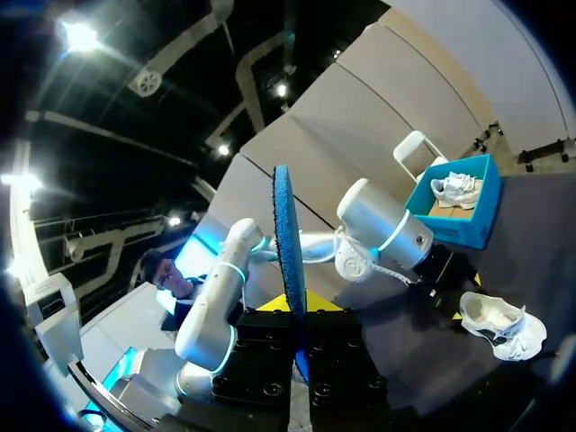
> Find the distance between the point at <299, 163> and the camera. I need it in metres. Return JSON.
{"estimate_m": 1.70}
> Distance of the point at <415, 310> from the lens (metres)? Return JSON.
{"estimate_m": 0.50}
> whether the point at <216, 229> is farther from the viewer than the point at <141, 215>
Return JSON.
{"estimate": false}
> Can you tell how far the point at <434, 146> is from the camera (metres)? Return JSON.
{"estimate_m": 1.49}
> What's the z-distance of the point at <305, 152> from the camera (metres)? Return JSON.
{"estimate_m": 1.74}
